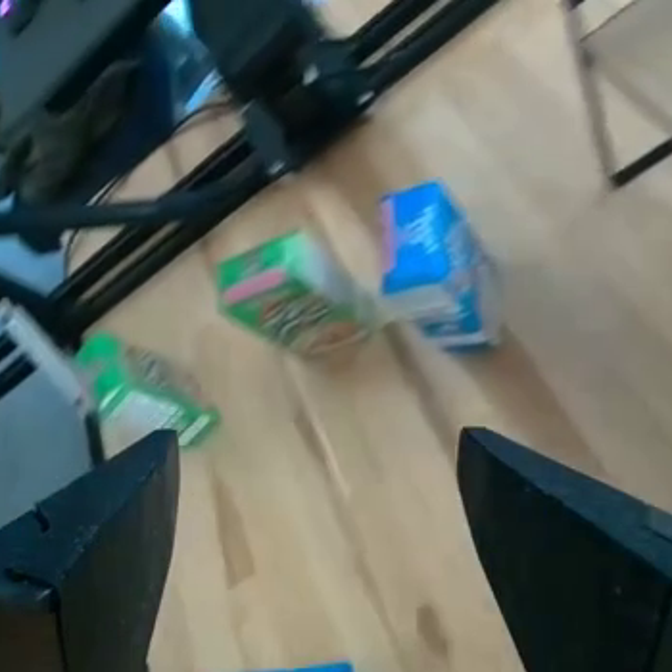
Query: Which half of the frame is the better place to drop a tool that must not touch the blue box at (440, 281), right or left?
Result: left
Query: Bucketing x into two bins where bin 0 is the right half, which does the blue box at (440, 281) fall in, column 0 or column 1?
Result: column 0
